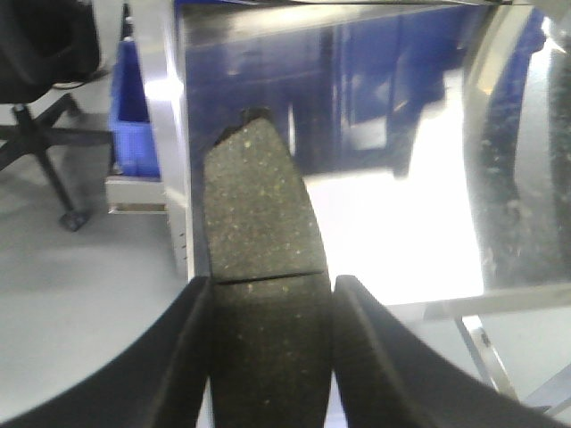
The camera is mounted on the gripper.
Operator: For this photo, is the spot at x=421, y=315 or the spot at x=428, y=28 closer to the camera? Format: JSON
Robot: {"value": "spot at x=421, y=315"}
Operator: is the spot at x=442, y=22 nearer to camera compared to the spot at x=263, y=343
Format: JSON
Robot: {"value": false}
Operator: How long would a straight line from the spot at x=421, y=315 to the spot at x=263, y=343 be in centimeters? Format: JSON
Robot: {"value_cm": 24.8}
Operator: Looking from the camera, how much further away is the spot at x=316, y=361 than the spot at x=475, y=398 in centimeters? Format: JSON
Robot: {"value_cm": 4.5}
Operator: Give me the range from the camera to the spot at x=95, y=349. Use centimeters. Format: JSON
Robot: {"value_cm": 112.3}
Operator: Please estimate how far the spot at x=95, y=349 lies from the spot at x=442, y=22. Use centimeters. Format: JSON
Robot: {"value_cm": 107.4}
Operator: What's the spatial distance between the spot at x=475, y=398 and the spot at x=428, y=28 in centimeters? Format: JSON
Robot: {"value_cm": 70.9}
